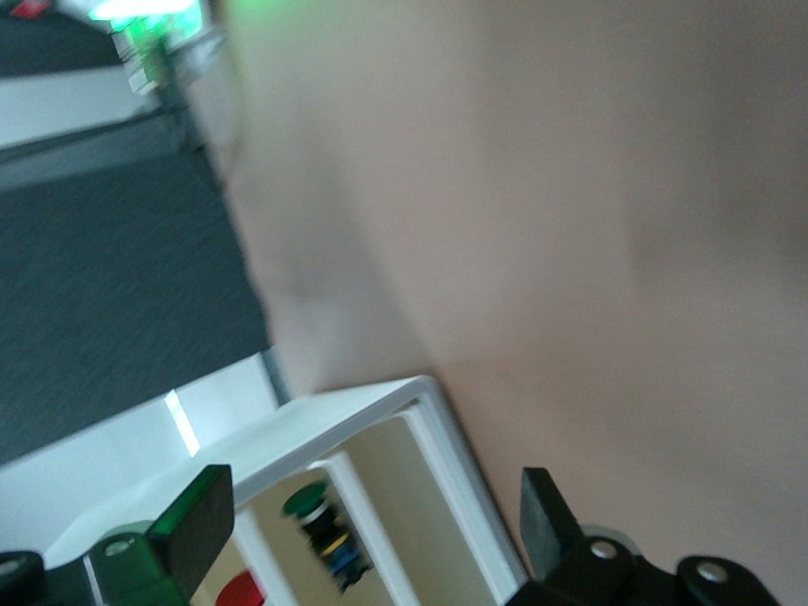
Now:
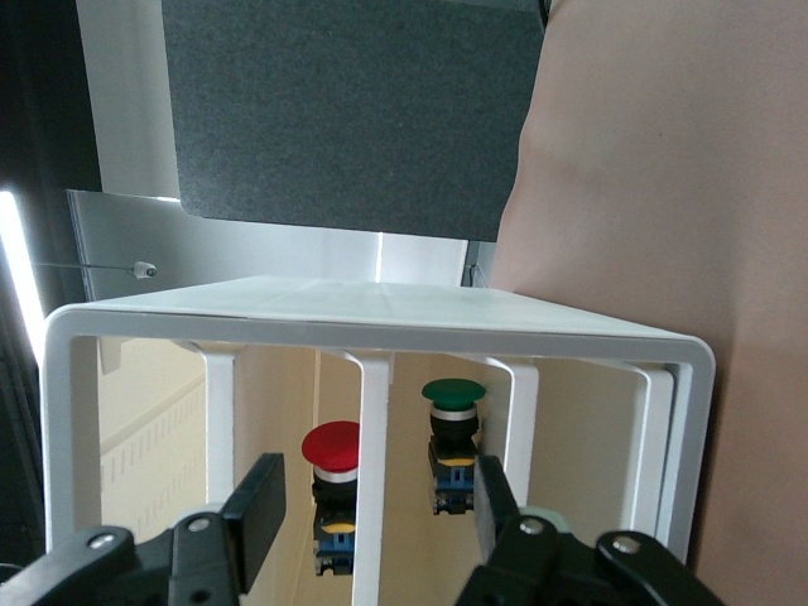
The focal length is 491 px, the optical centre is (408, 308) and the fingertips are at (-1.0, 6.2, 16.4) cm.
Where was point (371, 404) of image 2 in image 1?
[252, 544]
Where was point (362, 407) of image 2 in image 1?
[247, 550]
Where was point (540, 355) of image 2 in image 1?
[340, 441]
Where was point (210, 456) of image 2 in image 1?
out of view
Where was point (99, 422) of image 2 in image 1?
out of view
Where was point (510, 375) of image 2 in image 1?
[330, 465]
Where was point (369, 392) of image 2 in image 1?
[245, 537]
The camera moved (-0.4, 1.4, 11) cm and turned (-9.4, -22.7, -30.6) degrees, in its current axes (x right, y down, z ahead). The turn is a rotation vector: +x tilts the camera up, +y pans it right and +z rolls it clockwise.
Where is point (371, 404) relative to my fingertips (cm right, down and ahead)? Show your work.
Match in image 1: (252, 544)
Lens distortion: small, but the parallax is too slight for a reliable depth
Estimated depth ≈ 21.7 cm
Right of the camera = (x − centre x) × depth / focal length = (371 − 408) × 21.7 / 491 = -1.6 cm
Down from the camera = (y − centre y) × depth / focal length = (404 − 308) × 21.7 / 491 = 4.2 cm
Offset = (right, down, depth) − fingertips = (-1.6, 4.2, 21.7) − (-1.0, 6.2, 16.4) = (-0.6, -2.0, 5.3) cm
Between the fingers? no
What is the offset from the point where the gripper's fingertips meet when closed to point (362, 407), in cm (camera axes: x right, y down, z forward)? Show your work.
Match in image 1: (247, 550)
Lens distortion: small, but the parallax is too slight for a reliable depth
Estimated depth ≈ 21.6 cm
Right of the camera = (x − centre x) × depth / focal length = (362 − 408) × 21.6 / 491 = -2.0 cm
Down from the camera = (y − centre y) × depth / focal length = (407 − 308) × 21.6 / 491 = 4.4 cm
Offset = (right, down, depth) − fingertips = (-2.0, 4.4, 21.6) − (-1.0, 6.2, 16.4) = (-1.0, -1.8, 5.2) cm
Between the fingers? no
